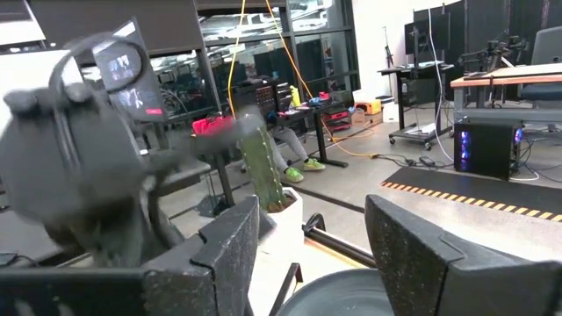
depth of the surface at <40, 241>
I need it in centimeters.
87.2
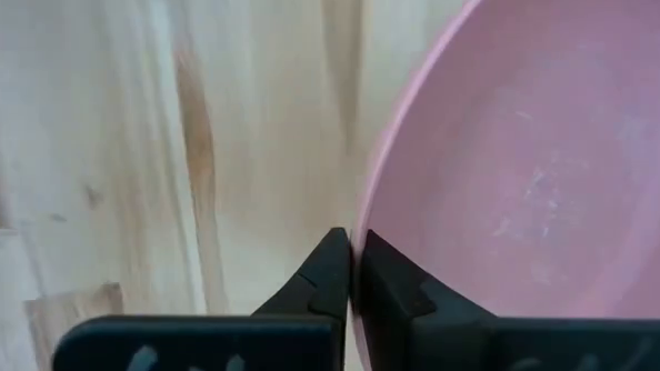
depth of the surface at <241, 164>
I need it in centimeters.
22.3
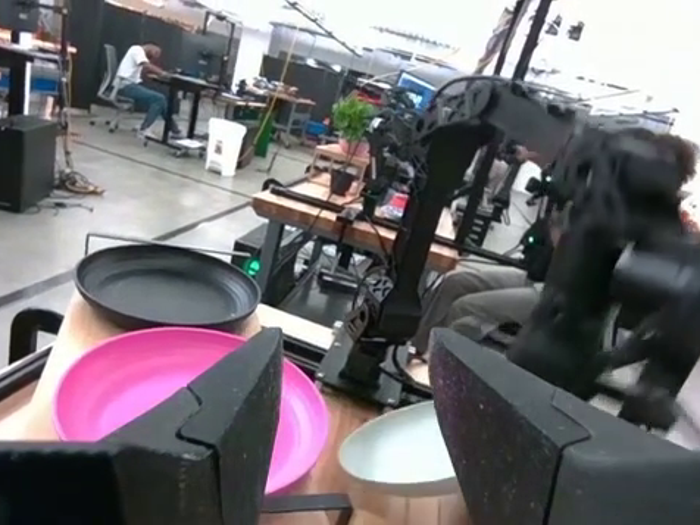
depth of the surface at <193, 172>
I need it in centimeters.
516.7
